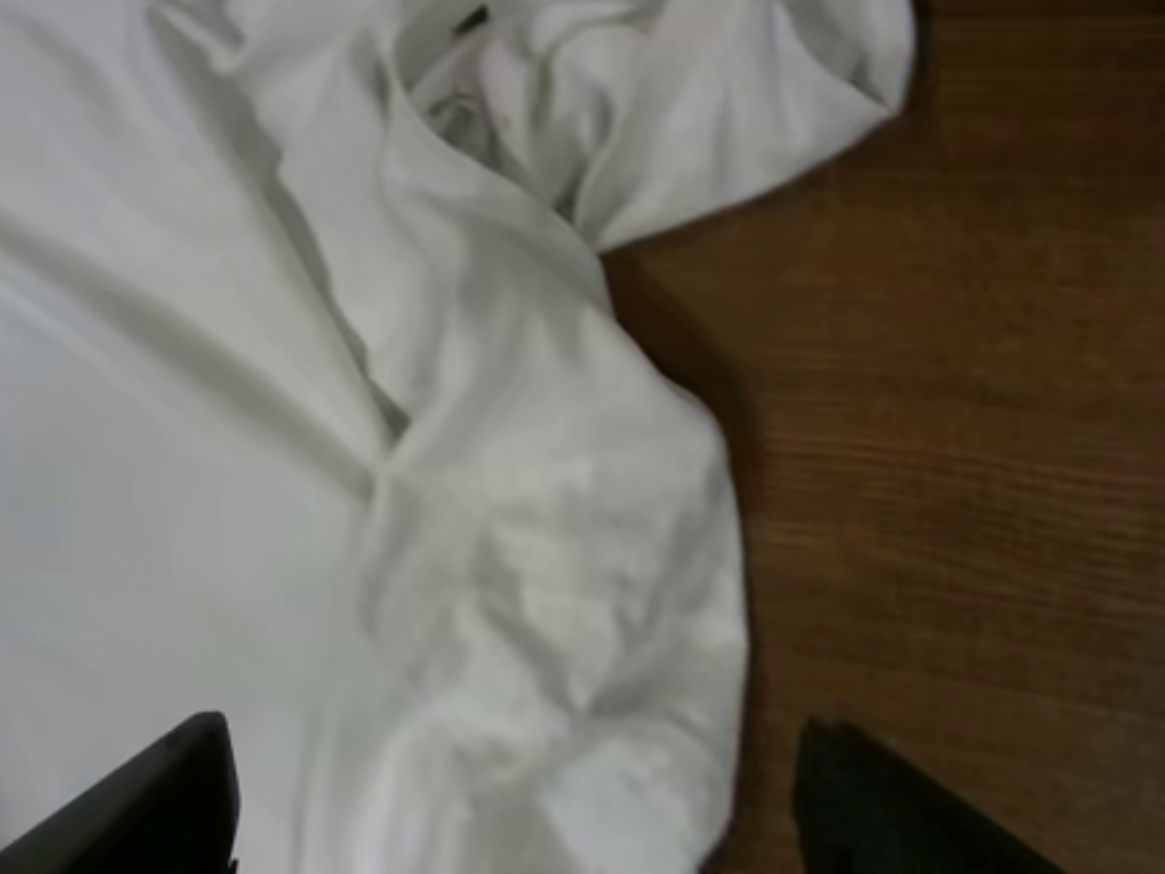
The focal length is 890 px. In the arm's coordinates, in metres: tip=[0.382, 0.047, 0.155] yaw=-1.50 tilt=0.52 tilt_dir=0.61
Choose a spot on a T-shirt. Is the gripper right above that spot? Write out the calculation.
T-shirt: at (179, 424)
Going straight down, the gripper lands at: (702, 567)
Gap right in the image ≈ -0.181 m
Gap up in the image ≈ 0.040 m
Image right, in the arm's axes = (cos(yaw), sin(yaw)) = (cos(-1.50), sin(-1.50)) = (0.071, -0.997)
Image up, in the arm's axes = (-sin(yaw), cos(yaw)) = (0.997, 0.071)
Move = gap right × image right + gap up × image up = -0.181 × (0.071, -0.997) + 0.040 × (0.997, 0.071) = (0.027, 0.183) m
Goal = tip + move = (0.382, 0.047) + (0.027, 0.183) = (0.409, 0.230) m
Distance to move = √(0.027² + 0.183²) = 0.185 m
Lined up (within 0.02 m)? 0.185 ≥ 0.02, so no
